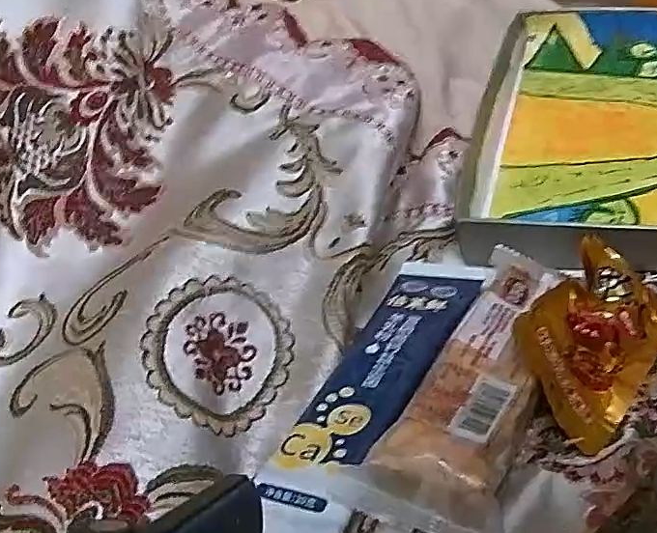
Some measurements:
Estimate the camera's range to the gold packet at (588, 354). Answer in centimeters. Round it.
I'd estimate 28 cm.

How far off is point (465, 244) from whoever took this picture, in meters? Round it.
Roughly 0.38 m from the viewpoint.

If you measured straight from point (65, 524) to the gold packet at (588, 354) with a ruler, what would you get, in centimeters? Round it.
21 cm

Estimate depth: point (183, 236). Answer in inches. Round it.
It's 13 in away.

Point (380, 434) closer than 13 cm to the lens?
no

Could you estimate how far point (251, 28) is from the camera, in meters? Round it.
Roughly 0.50 m from the viewpoint.

